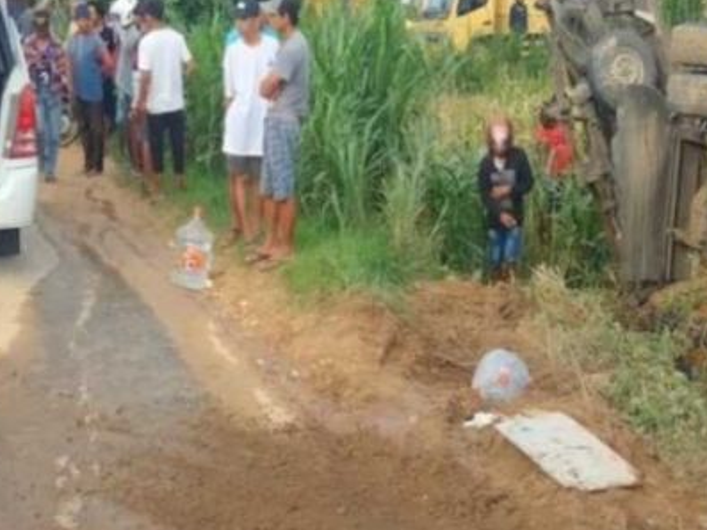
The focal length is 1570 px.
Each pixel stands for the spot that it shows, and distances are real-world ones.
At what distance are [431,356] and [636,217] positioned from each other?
2374mm

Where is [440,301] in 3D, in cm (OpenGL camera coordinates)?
(50, -21, -897)

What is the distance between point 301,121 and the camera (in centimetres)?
1042

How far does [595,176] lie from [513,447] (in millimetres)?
3942

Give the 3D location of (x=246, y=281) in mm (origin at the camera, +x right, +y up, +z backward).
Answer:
(-672, -106, -9906)

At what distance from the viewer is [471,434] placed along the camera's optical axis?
6.82m

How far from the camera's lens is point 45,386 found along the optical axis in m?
7.82

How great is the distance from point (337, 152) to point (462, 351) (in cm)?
275

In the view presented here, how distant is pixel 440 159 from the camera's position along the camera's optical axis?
34.6 feet

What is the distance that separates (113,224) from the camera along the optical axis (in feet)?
40.3

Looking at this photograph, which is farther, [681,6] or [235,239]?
[681,6]

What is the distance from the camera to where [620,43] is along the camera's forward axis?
10.1 meters

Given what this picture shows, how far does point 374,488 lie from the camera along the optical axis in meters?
6.33

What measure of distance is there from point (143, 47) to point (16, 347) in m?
4.70

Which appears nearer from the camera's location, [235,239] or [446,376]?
[446,376]

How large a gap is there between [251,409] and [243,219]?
11.6ft

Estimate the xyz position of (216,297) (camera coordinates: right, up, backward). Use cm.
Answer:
(-84, -20, -965)

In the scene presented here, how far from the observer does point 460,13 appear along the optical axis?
104 ft

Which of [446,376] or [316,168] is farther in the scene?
[316,168]

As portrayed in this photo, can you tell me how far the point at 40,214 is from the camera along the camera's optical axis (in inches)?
503

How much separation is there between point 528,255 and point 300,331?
2471mm

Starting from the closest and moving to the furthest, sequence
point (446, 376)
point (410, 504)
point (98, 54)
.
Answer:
point (410, 504)
point (446, 376)
point (98, 54)

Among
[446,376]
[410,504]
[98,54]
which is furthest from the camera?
[98,54]
